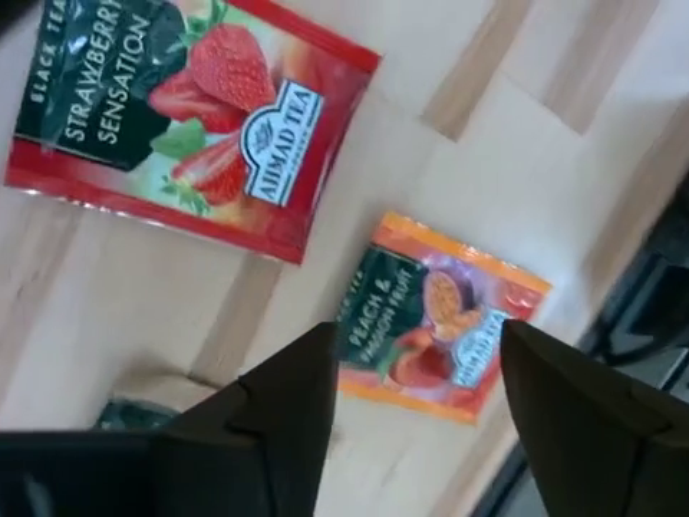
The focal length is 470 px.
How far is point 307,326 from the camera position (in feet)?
0.51

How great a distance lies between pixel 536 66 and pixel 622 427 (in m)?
0.12

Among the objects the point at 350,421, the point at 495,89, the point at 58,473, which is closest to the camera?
the point at 58,473

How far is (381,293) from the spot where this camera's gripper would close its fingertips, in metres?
0.05

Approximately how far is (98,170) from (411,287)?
9.7 cm

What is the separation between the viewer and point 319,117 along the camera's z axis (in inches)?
5.13

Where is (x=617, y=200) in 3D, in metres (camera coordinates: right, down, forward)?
(0.106, -0.023, 0.172)

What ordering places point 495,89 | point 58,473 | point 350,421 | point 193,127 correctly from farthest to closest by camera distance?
1. point 350,421
2. point 495,89
3. point 193,127
4. point 58,473

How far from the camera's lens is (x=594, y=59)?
0.15 metres

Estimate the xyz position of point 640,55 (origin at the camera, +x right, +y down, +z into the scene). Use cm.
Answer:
(10.3, -7.1, 15.4)

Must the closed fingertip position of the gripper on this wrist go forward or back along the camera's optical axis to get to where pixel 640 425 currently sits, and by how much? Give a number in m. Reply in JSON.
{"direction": "back", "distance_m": 0.051}

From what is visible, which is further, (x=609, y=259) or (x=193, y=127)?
(x=609, y=259)

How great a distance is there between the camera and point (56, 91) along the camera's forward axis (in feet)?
0.38

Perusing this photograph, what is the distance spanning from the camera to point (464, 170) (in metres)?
0.15

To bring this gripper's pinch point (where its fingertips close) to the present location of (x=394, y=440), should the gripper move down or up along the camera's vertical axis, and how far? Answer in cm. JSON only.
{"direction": "down", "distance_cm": 5.2}

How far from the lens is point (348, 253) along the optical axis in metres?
0.15

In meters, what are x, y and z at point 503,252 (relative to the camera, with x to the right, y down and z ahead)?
(0.058, -0.002, 0.166)

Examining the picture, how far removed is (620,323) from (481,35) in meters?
0.14

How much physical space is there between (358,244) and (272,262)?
2.8 cm

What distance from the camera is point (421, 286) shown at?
0.16 m

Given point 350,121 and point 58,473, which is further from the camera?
point 350,121

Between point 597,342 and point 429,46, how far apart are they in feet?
0.47

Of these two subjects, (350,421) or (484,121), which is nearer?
(484,121)

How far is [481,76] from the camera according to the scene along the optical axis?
142mm

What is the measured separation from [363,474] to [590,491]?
13.1 centimetres

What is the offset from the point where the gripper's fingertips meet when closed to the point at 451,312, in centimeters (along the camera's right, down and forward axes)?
(2.0, -0.1, 5.6)

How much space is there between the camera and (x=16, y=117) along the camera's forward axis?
11.6cm
